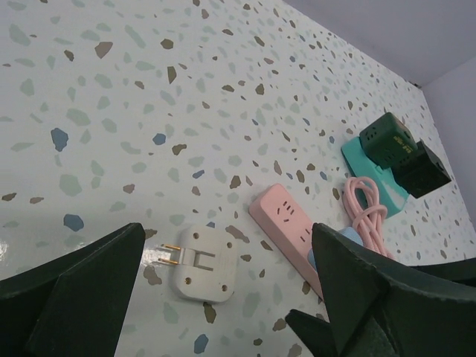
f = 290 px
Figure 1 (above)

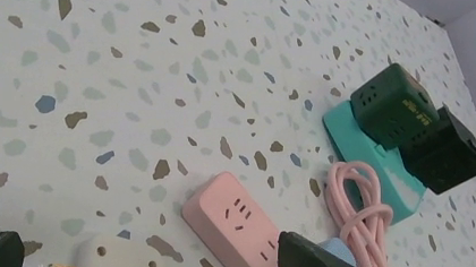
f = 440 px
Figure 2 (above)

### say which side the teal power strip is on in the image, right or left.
right

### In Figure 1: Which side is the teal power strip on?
right

